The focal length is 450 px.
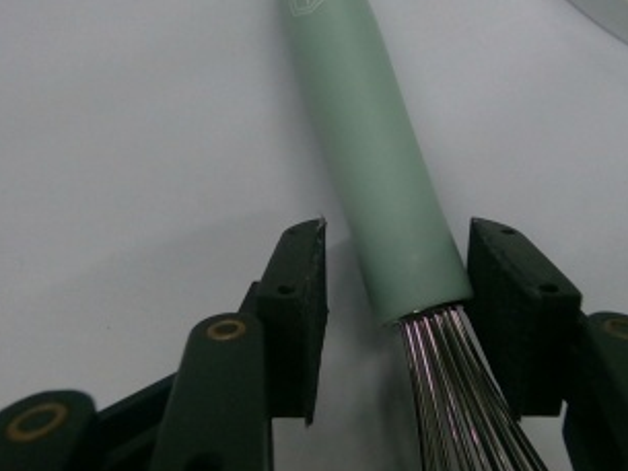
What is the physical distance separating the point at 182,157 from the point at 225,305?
4.5cm

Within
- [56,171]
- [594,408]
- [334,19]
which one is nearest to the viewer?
[594,408]

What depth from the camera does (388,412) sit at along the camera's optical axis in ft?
0.365

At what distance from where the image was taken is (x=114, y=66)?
0.463 ft

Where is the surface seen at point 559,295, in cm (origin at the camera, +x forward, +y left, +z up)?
(6.4, -3.6, -0.9)

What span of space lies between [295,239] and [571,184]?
8.4cm

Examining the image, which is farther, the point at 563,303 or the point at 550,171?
the point at 550,171

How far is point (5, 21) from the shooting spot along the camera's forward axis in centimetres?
14.8

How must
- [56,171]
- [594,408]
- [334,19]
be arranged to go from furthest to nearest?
[56,171] > [334,19] > [594,408]

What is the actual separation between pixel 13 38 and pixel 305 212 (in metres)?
0.109

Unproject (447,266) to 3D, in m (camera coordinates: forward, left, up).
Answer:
(0.083, -0.025, -0.006)

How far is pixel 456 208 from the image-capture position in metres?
0.122

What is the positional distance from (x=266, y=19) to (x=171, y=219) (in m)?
0.069

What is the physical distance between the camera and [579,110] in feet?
0.411

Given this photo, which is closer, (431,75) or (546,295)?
(546,295)

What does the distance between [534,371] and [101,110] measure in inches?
5.26

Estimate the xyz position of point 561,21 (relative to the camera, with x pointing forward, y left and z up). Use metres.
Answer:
(0.132, -0.077, 0.067)

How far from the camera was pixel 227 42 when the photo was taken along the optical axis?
140mm

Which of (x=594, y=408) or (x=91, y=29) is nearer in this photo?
(x=594, y=408)

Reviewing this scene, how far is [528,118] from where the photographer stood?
126 mm

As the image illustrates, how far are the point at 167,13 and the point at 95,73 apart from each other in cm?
2.9

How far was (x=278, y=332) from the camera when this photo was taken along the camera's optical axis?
72 mm

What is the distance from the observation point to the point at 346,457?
110 millimetres
